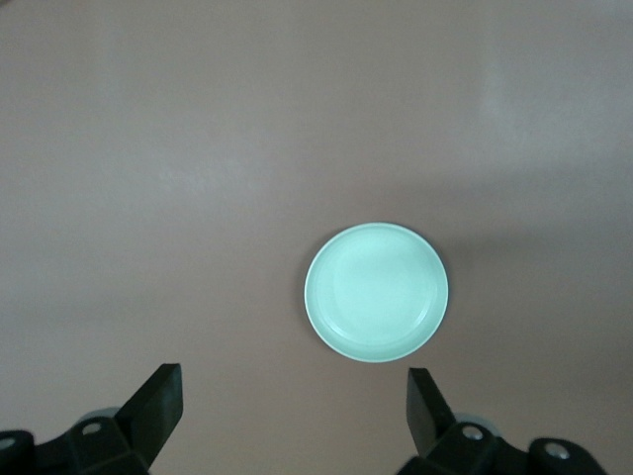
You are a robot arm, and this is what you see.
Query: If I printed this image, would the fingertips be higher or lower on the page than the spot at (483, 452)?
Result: higher
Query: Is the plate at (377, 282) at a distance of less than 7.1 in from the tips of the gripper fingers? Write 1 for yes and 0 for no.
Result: 0
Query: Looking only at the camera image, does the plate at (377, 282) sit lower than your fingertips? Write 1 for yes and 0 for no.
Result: 0
